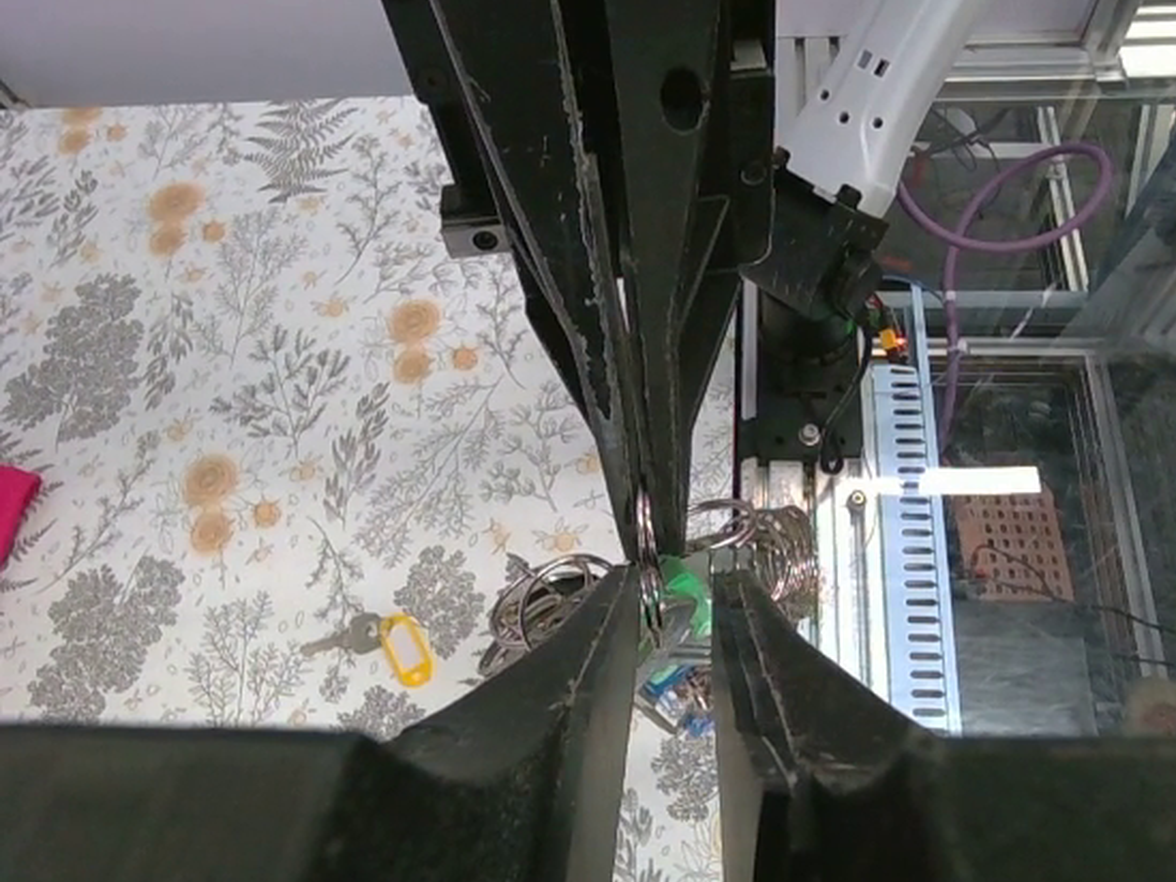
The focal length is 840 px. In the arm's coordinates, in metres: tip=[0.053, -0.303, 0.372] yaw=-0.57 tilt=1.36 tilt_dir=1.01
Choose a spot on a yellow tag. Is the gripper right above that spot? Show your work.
Yellow tag: at (401, 636)
Going straight down, the gripper lands at: (710, 813)
Error right in the image ~ -0.193 m
Error up in the image ~ 0.104 m
Image right, in the arm's axes = (cos(yaw), sin(yaw)) = (cos(-0.57), sin(-0.57)) = (0.842, -0.540)
Image up, in the arm's axes = (-sin(yaw), cos(yaw)) = (0.540, 0.842)
Move = error right * image right + error up * image up = -0.193 * (0.842, -0.540) + 0.104 * (0.540, 0.842) = (-0.106, 0.192) m
New position = tip + move = (0.053, -0.303) + (-0.106, 0.192) = (-0.053, -0.111) m
Length of the move = sqrt((-0.106)**2 + 0.192**2) = 0.219 m
Lined up (within 0.02 m)? 0.219 >= 0.02, so no
